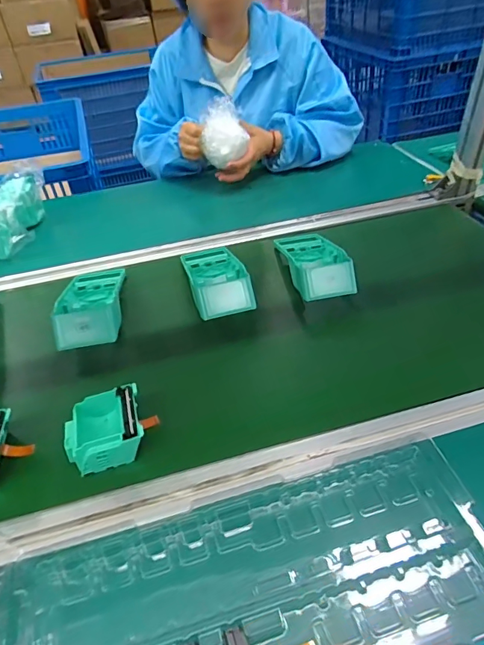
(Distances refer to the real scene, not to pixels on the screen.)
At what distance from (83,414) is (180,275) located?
11.70 inches

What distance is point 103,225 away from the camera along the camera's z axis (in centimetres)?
94.0

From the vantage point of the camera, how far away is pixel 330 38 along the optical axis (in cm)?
226.8

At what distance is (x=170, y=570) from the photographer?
36.0cm

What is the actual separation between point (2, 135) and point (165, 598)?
1761mm

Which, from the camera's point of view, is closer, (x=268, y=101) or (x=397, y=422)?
(x=397, y=422)

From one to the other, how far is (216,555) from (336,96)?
3.227 ft

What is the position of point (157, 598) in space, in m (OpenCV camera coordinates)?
(-0.070, 0.228, 0.348)

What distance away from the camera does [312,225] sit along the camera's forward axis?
811mm

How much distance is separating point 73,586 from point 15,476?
0.503 ft

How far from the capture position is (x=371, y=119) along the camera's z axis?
6.883 ft

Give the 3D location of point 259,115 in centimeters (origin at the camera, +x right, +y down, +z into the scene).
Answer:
(4.0, -48.8, 99.5)

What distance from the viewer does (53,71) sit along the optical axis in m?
2.186

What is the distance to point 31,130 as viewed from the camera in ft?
5.249

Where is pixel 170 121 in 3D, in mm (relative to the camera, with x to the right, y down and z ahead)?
(-180, -503, 1056)

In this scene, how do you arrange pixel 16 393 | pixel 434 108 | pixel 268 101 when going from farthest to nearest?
1. pixel 434 108
2. pixel 268 101
3. pixel 16 393

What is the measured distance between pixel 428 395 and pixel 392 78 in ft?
5.482

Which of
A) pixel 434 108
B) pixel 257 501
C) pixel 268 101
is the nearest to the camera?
pixel 257 501

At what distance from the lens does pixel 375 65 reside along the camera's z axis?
1908 mm

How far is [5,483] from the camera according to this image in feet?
1.464

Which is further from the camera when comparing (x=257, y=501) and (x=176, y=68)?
(x=176, y=68)

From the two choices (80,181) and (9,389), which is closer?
(9,389)

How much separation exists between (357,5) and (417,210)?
1.653m
